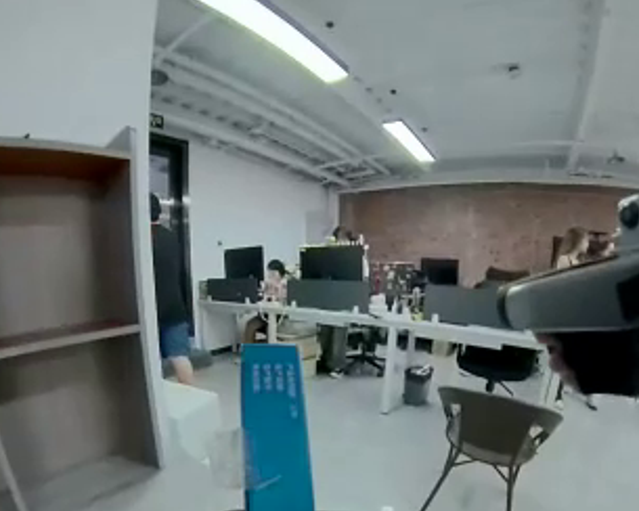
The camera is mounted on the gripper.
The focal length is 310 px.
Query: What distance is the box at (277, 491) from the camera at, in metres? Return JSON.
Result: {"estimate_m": 0.08}
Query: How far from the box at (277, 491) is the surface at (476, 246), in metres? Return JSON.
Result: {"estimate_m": 5.94}
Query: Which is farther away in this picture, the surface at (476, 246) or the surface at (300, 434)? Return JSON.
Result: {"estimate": "surface at (476, 246)"}
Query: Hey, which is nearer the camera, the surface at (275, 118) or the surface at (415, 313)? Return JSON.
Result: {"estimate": "surface at (415, 313)"}
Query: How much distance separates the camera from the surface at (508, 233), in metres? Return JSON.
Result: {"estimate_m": 5.13}
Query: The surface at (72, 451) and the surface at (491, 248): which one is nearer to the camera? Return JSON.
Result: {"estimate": "surface at (72, 451)"}
